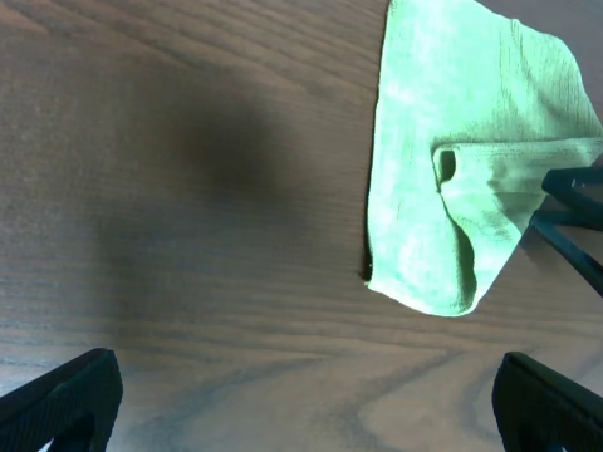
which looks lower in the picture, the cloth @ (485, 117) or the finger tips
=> The finger tips
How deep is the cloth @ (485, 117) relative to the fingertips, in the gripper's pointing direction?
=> Around 28.9 cm
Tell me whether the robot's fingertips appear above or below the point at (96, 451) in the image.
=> Above
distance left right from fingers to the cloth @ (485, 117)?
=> Right 15.8 cm
